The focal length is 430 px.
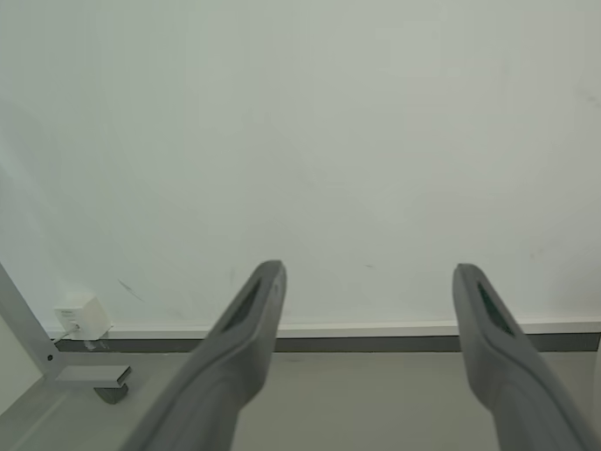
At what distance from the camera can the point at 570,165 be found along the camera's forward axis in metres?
0.54

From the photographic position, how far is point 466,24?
523mm

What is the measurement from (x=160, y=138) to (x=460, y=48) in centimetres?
50.2

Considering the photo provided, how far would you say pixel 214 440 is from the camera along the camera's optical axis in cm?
7.2

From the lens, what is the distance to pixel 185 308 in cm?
94.9

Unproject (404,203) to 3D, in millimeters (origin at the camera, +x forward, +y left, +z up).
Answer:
(660, -161, 36)

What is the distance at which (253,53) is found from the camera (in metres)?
0.64

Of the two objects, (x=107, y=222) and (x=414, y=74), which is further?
(x=107, y=222)

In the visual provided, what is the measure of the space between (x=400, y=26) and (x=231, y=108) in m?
0.28

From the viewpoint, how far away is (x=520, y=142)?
557 millimetres

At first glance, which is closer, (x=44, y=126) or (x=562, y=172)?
(x=562, y=172)

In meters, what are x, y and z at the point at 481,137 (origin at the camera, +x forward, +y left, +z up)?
(0.573, -0.252, 0.125)

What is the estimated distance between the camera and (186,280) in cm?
90.6

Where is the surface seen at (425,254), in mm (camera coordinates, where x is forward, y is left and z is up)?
(689, -206, -48)

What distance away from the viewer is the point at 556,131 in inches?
20.96

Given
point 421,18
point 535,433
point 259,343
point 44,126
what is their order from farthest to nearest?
point 44,126
point 421,18
point 259,343
point 535,433

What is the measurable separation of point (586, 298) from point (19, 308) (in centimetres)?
102.1

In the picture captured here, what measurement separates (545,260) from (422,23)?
0.39 meters

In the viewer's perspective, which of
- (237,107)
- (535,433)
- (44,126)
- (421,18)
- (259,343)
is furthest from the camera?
(44,126)

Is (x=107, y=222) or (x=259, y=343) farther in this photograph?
(x=107, y=222)

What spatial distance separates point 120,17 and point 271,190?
33.4 cm

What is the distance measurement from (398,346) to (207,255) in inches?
15.96

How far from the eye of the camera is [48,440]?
88.2 centimetres
